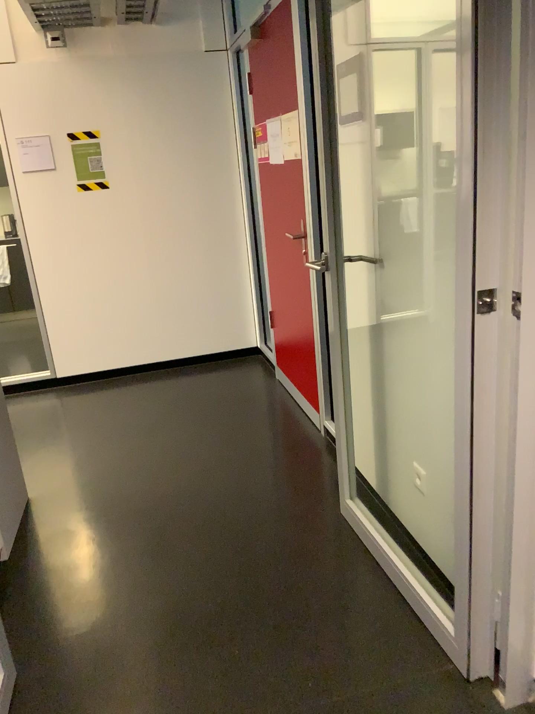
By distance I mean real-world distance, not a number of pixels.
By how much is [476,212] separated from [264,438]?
2.11 meters

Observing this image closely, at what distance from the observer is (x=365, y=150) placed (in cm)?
204

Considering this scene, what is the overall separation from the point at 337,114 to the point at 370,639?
5.71 ft

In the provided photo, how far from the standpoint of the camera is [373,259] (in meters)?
2.15

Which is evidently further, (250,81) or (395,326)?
(250,81)

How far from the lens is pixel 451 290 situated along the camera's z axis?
62.8 inches

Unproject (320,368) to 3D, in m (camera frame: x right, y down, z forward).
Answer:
(0.27, 0.10, 2.98)

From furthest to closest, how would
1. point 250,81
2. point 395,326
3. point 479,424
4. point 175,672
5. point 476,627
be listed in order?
point 250,81 > point 395,326 > point 175,672 > point 476,627 > point 479,424

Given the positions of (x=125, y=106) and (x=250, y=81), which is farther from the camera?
(x=125, y=106)

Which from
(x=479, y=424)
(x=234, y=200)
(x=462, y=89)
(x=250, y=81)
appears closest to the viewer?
(x=462, y=89)

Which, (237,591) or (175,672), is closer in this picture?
(175,672)

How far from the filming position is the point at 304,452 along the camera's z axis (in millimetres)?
2982

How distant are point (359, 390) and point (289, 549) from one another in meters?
0.70

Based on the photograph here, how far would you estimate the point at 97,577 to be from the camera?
2.17 m

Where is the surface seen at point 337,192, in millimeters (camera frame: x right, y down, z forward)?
(249, -551, 2086)

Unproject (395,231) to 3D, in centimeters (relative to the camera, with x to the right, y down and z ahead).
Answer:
(41, -38, 189)

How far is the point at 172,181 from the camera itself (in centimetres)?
413

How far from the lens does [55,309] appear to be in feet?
13.7

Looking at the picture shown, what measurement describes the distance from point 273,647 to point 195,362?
287 cm

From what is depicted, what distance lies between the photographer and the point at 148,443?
325cm

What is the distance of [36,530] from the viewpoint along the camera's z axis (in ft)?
8.20

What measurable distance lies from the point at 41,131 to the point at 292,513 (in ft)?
9.70

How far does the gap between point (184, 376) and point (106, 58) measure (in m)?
2.16
